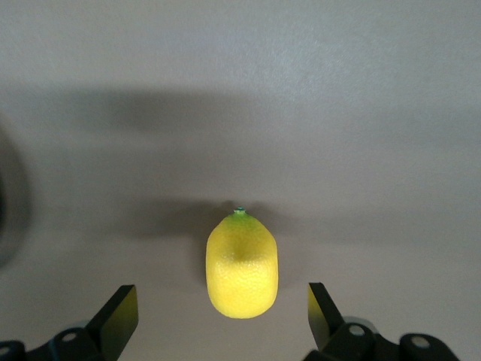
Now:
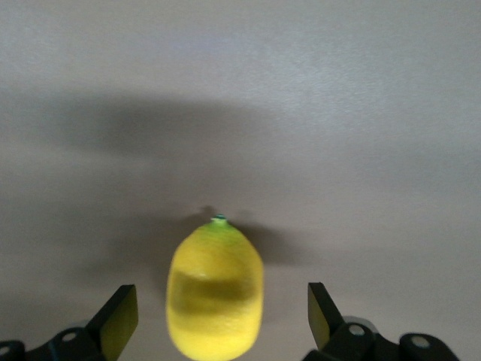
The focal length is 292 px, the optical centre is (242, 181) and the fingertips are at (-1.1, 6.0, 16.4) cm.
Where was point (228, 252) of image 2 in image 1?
[249, 235]
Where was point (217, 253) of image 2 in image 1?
[241, 237]
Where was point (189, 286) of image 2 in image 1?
[222, 263]
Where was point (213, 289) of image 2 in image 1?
[241, 263]
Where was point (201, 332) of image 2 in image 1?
[233, 299]
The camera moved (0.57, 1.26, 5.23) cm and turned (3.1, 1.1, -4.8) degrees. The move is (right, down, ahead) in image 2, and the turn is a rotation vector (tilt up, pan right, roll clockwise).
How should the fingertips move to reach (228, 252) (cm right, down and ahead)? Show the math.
In image 1: (249, 235)
Lens distortion: small, but the point shifts too little to triangulate reliably
Depth ≈ 17.1 cm
Right of the camera = (x - centre x) × depth / focal length = (228 - 242) × 17.1 / 292 = -0.8 cm
Down from the camera = (y - centre y) × depth / focal length = (252 - 181) × 17.1 / 292 = 4.2 cm
From the fingertips = (right, down, depth) - fingertips = (-0.8, 4.2, 17.1) - (-1.1, 6.0, 16.4) = (0.3, -1.8, 0.7) cm
Between the fingers? maybe
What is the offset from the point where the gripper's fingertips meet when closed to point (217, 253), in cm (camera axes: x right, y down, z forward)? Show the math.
In image 1: (241, 237)
Lens distortion: small
Corrected for the turn = (241, 237) rotated by (-3.1, -1.1, 4.8) degrees = (230, 253)
Disparity in x = 230 - 217 = 13 px
Pixels from centre = 230 - 242 = -12 px
Depth = (focal length × move right - pixels from centre × move ahead) / disparity = (292 × 0.57 - (-12) × 5.23) / 13 = (166.44 - (-62.76)) / 13 = 229.2 / 13 = 17.6 cm
Right of the camera = (x - centre x) × depth / focal length = (217 - 242) × 17.6 / 292 = -1.5 cm
Down from the camera = (y - centre y) × depth / focal length = (253 - 181) × 17.6 / 292 = 4.3 cm
From the fingertips = (right, down, depth) - fingertips = (-1.5, 4.3, 17.6) - (-1.1, 6.0, 16.4) = (-0.4, -1.7, 1.2) cm
Between the fingers? maybe
